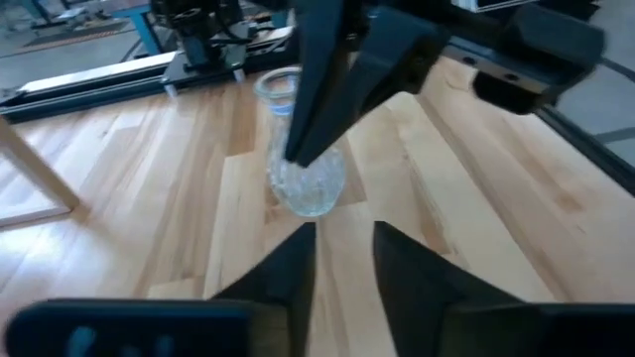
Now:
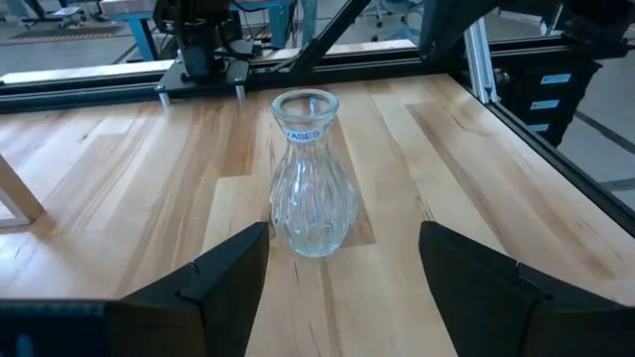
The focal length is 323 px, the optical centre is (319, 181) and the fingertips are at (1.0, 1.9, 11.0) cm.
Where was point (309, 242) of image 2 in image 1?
[305, 203]
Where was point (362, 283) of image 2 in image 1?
[355, 234]
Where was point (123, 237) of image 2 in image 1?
[148, 215]
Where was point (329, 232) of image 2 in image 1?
[322, 193]
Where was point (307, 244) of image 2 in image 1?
[303, 205]
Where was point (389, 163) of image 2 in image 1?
[379, 128]
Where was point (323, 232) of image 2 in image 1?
[317, 193]
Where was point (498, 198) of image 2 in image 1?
[482, 152]
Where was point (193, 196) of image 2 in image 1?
[205, 175]
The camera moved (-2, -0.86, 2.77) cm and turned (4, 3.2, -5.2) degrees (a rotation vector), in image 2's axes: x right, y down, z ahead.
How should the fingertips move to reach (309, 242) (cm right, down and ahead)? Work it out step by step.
In image 1: (305, 203)
Lens distortion: small
With the camera's turn undone = (305, 203) rotated by (-4, -3.2, 5.2) degrees = (284, 224)
Disparity in x = 284 − 309 = -25 px
Pixels from centre = 284 − 319 = -35 px
Depth = (focal length × move right − pixels from centre × move ahead) / disparity = (323 × (-2) − (-35) × 2.77) / (-25) = (-646 − (-96.95)) / (-25) = -549.05 / (-25) = 22.0 cm
Right of the camera = (x − centre x) × depth / focal length = (309 − 319) × 22.0 / 323 = -0.7 cm
Down from the camera = (y − centre y) × depth / focal length = (242 − 181) × 22.0 / 323 = 4.2 cm
From the fingertips = (right, down, depth) − fingertips = (-0.7, 4.2, 22.0) − (1.0, 1.9, 11.0) = (-1.7, 2.3, 11.0) cm
Between the fingers? no
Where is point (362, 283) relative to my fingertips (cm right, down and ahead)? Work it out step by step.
In image 1: (355, 234)
Lens distortion: small
With the camera's turn undone = (355, 234) rotated by (-4, -3.2, 5.2) degrees = (331, 259)
Disparity in x = 331 − 362 = -31 px
Pixels from centre = 331 − 319 = 12 px
Depth = (focal length × move right − pixels from centre × move ahead) / disparity = (323 × (-2) − 12 × 2.77) / (-31) = (-646 − 33.24) / (-31) = -679.24 / (-31) = 21.9 cm
Right of the camera = (x − centre x) × depth / focal length = (362 − 319) × 21.9 / 323 = 2.9 cm
Down from the camera = (y − centre y) × depth / focal length = (283 − 181) × 21.9 / 323 = 6.9 cm
From the fingertips = (right, down, depth) − fingertips = (2.9, 6.9, 21.9) − (1.0, 1.9, 11.0) = (1.9, 5.0, 10.9) cm
Between the fingers? no
